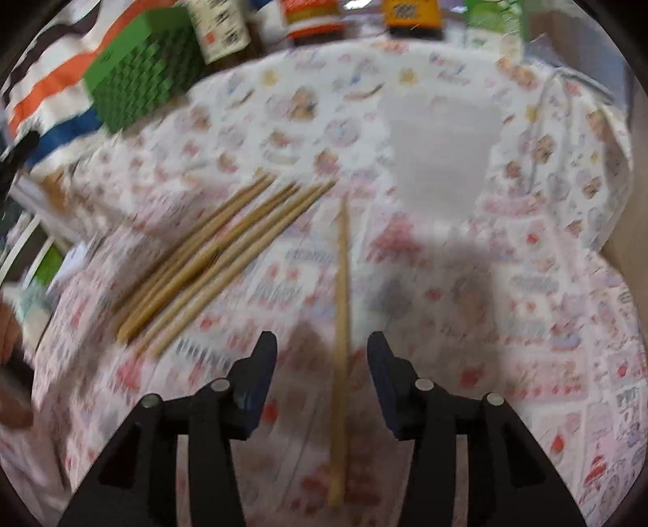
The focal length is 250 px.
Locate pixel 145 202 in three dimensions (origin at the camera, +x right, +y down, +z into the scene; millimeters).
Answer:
(-315, -128, 347)

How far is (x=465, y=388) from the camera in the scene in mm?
110

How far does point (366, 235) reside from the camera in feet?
0.641

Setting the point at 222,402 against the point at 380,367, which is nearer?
the point at 222,402

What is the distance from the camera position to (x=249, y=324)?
6.33 inches

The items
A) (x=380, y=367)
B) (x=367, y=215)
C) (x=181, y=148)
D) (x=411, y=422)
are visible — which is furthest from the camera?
(x=181, y=148)

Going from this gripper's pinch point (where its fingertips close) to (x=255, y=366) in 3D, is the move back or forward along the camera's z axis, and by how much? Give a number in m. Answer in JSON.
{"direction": "back", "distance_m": 0.041}

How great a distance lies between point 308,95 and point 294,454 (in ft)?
0.935

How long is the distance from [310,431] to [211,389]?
6.7 cm

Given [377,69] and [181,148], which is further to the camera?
[181,148]

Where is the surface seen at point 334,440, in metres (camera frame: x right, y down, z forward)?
(0.006, 0.085, 0.107)

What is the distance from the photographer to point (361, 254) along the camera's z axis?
0.184 metres

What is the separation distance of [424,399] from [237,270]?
168mm

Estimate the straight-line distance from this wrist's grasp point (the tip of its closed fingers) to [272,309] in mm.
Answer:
52

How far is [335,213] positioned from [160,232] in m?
0.226

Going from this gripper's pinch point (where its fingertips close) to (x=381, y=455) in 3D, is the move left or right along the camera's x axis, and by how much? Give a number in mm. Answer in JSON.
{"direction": "right", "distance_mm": 29}

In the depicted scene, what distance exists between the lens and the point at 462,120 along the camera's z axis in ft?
0.364

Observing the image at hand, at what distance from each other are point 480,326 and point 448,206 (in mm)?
96

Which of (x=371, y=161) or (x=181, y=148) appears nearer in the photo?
(x=371, y=161)

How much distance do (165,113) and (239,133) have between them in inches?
4.57

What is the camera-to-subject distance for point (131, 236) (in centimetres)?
28.4

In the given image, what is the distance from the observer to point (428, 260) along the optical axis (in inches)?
6.66

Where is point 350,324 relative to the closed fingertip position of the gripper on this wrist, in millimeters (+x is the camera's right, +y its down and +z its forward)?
(16, -6, 20)

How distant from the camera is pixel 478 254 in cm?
16.4

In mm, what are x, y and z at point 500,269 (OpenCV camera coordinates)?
(134, -3, 151)

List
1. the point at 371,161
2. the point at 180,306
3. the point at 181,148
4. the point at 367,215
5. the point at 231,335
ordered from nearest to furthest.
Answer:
the point at 231,335
the point at 180,306
the point at 367,215
the point at 371,161
the point at 181,148

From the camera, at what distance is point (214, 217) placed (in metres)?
0.255
